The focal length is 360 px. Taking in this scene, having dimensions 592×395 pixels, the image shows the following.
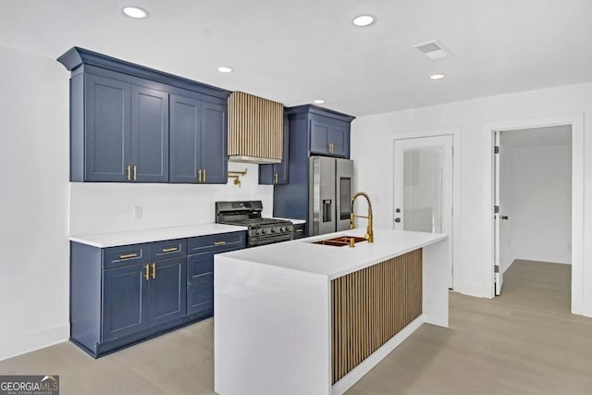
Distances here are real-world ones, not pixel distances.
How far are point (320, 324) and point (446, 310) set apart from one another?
2115mm

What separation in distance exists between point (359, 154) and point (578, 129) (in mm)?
2603

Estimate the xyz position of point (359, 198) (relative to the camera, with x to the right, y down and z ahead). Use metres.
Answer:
(0.97, 0.01, 5.50)

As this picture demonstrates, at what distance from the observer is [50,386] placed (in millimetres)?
2428

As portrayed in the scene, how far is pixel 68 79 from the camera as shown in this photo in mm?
3105

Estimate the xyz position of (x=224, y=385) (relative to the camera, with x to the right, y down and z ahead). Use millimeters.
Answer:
(-453, 1185, 2279)

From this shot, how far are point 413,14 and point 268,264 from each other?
1.76m

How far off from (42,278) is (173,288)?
3.43 ft

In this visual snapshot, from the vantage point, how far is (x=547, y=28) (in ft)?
8.03

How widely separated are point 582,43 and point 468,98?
1.67 m

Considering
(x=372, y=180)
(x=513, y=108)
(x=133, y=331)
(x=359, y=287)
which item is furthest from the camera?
(x=372, y=180)

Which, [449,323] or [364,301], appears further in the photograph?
[449,323]

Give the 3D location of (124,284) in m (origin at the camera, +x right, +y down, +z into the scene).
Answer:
(-1.40, 0.71, 2.94)

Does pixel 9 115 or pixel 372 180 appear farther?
pixel 372 180

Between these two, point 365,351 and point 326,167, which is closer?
point 365,351

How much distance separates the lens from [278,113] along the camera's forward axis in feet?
15.1

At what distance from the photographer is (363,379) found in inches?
98.4

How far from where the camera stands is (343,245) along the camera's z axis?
9.44 ft

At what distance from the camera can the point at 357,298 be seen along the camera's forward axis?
8.21 feet

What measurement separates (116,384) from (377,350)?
1.87 metres

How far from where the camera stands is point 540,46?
9.09 feet

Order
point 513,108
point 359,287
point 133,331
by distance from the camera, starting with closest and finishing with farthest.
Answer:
1. point 359,287
2. point 133,331
3. point 513,108

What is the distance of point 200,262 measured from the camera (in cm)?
351
